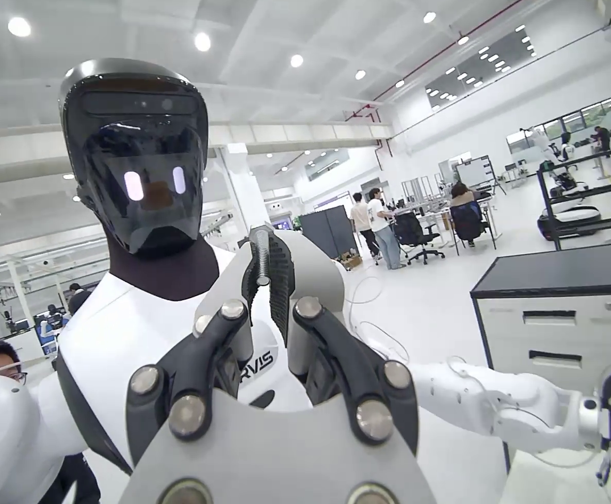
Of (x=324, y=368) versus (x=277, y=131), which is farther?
(x=277, y=131)

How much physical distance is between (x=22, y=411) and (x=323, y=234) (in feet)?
13.78

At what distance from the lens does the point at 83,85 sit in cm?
19.7

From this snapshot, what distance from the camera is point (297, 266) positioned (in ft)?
0.33

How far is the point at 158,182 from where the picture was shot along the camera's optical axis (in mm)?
283

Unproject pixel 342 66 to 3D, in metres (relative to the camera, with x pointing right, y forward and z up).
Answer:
(0.760, 5.036, 3.870)

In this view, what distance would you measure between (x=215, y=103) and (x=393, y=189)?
16.873ft

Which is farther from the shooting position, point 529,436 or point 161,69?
point 529,436

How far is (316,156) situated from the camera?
6.87 metres

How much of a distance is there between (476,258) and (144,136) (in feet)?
13.56

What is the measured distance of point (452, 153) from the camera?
649.7 cm

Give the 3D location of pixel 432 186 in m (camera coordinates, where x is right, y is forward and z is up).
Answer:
(3.244, 6.563, 1.702)

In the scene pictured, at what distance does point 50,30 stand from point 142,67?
4.18 m

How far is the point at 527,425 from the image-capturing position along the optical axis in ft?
1.09

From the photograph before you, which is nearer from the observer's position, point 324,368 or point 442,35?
point 324,368

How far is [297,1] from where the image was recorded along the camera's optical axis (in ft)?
10.98

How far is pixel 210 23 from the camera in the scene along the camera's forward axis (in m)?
3.14
